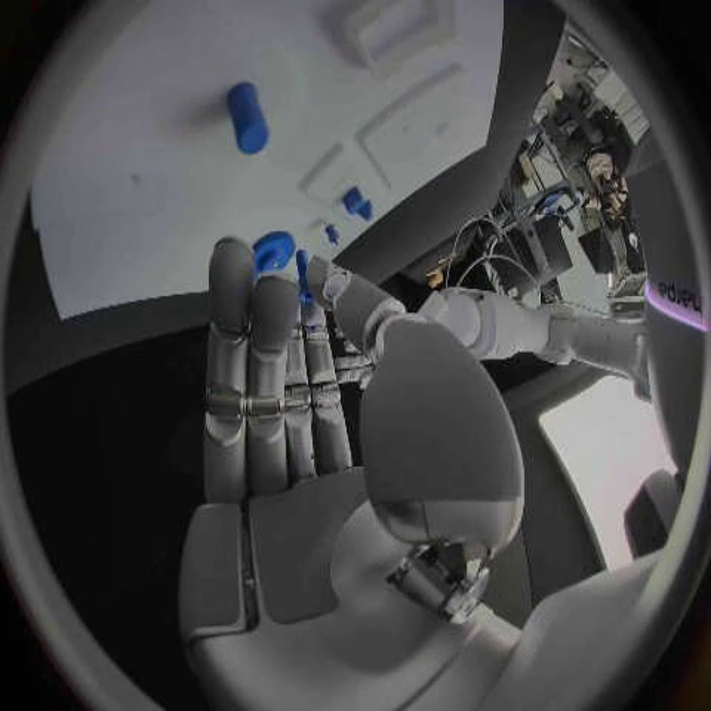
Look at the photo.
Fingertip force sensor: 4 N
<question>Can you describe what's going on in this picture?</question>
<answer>A grey and white robotic hand reaches toward a pale tabletop scattered with several blue objects, with a cluttered room in the background.</answer>
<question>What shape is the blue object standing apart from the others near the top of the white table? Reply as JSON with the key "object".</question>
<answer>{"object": "cylinder"}</answer>
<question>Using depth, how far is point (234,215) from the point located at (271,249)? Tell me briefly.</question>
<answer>Just about 0.065 m.</answer>
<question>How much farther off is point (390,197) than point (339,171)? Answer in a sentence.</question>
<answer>Point (390,197) sits 0.090 m further back.</answer>
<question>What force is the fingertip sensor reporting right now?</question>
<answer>The fingertip sensor is reporting 4 N.</answer>
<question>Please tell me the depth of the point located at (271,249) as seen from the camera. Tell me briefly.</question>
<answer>Roughly 0.214 m.</answer>
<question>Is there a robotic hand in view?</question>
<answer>Yes, there is.</answer>
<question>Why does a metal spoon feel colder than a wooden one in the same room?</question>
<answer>Metal conducts heat away from your hand faster than wood does, so it feels colder.</answer>
